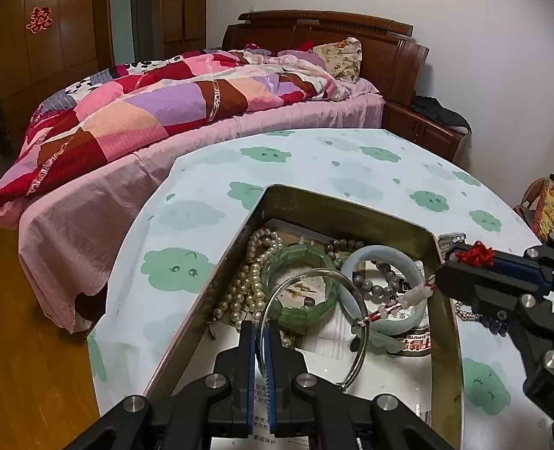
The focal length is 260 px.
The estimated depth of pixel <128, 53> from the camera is 270.3 centimeters.
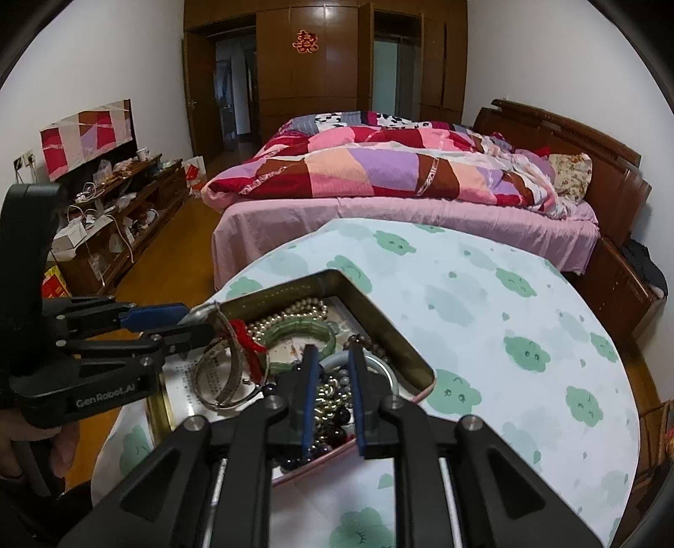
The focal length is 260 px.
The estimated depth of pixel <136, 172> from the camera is 120.4 centimeters.
